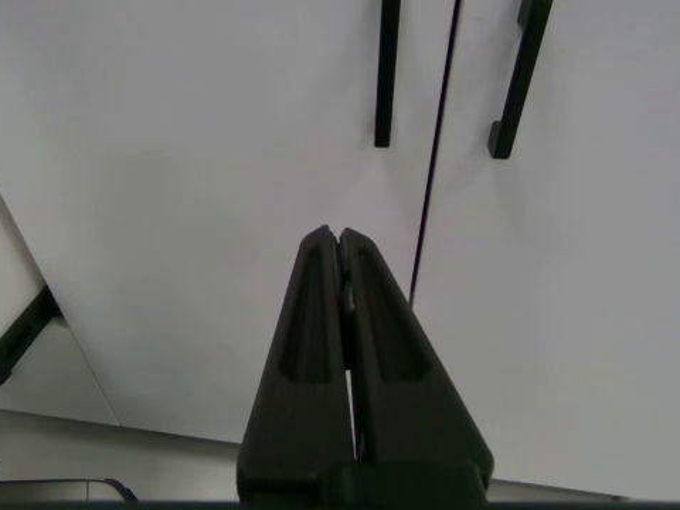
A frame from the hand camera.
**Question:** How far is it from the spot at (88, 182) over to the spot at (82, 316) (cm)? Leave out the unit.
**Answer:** 18.9

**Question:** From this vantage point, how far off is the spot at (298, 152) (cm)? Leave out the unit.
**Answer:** 34.6

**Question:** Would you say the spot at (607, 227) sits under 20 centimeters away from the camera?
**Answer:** No.

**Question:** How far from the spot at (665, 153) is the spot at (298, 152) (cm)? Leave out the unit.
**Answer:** 24.8

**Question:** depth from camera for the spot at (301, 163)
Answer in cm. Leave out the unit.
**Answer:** 35.2

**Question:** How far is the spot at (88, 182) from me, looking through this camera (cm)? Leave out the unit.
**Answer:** 38.2

